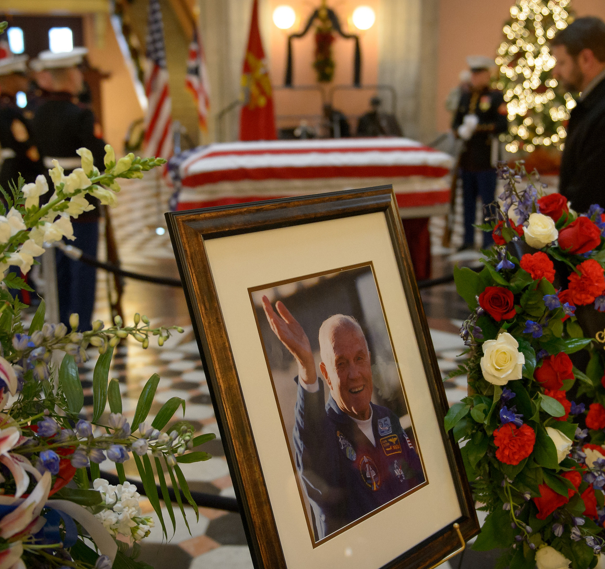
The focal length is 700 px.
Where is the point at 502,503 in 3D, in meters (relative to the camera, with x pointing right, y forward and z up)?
(0.37, 1.28, -0.40)

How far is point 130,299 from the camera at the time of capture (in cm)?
618

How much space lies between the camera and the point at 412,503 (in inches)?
40.9

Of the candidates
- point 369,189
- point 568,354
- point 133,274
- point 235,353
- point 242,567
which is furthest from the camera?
point 133,274

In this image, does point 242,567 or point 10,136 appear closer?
point 242,567

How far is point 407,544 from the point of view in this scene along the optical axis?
39.9 inches

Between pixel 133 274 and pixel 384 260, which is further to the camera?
pixel 133 274

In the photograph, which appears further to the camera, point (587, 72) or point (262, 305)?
point (587, 72)

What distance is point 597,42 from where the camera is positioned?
2.58m

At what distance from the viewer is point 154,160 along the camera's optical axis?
0.70 m

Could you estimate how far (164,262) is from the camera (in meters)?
7.48

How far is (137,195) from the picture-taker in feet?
44.0

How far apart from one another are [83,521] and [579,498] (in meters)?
0.95

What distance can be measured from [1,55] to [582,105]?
12068 mm

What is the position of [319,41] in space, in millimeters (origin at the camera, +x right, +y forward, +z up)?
(309, 12418, 4299)

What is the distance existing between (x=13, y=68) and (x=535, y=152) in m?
8.77

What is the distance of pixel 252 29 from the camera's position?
11.0 meters

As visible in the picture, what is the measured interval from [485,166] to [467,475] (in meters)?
6.73

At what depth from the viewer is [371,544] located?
968 mm

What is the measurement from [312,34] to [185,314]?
8.59 metres

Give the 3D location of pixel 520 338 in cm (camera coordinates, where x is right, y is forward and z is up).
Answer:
(40, 129, -10)

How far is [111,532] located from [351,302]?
1.50 ft

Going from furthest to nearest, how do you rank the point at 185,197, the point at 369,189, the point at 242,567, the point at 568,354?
1. the point at 185,197
2. the point at 242,567
3. the point at 568,354
4. the point at 369,189
